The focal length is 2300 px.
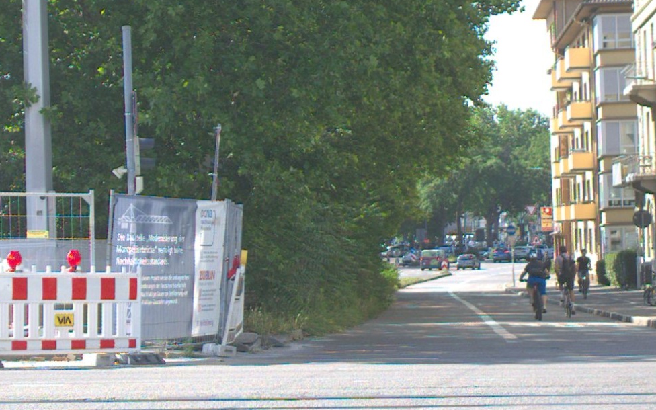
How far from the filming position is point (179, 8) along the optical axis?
3310 cm

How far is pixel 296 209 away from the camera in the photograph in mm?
35631

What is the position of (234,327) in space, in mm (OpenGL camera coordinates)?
(-1195, -1562, -29471)

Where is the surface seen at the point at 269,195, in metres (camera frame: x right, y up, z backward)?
(-0.92, 0.16, -36.54)

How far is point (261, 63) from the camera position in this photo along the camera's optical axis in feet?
111

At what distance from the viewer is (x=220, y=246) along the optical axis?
2875 centimetres

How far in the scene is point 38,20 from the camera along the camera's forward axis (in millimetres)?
35172

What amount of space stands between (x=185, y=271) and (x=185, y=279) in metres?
0.09

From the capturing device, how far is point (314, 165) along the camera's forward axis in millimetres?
36301

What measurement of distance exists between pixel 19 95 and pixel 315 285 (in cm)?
945

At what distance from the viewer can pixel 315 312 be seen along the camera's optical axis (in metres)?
39.3

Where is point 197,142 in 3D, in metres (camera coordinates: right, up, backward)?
(-1.98, 0.95, -34.86)

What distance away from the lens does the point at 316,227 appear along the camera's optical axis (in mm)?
40256

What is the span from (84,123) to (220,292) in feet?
23.3

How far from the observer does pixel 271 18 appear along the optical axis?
121ft
